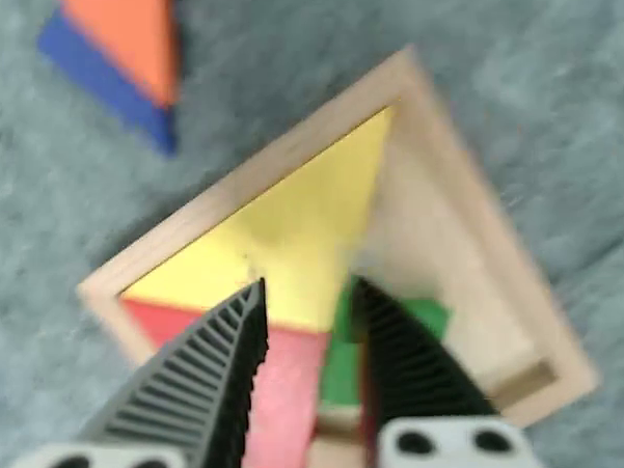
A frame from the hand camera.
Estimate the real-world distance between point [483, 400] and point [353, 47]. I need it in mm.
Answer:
92mm
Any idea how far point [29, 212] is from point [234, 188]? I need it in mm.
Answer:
69mm
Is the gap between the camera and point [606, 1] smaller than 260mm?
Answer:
Yes
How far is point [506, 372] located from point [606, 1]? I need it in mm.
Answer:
111mm
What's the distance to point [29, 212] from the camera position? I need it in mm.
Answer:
146mm
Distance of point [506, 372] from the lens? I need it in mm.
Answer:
150mm
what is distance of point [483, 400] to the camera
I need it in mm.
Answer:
85mm
